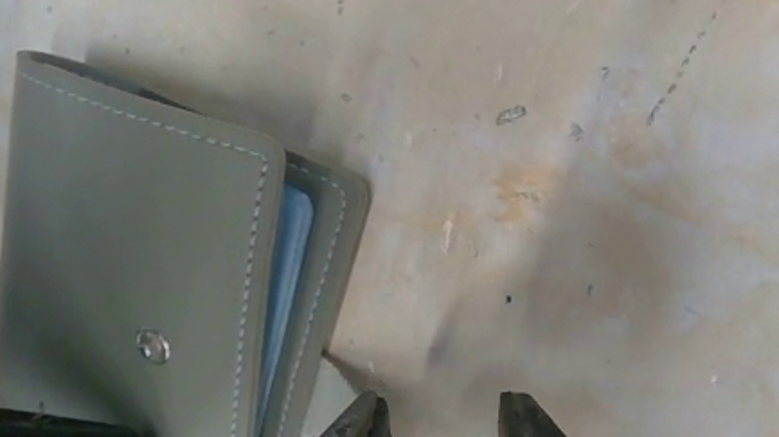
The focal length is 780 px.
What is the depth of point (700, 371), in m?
0.15
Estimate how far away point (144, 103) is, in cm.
15.2
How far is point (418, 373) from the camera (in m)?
0.17
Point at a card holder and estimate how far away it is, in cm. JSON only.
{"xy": [144, 186], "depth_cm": 15.6}
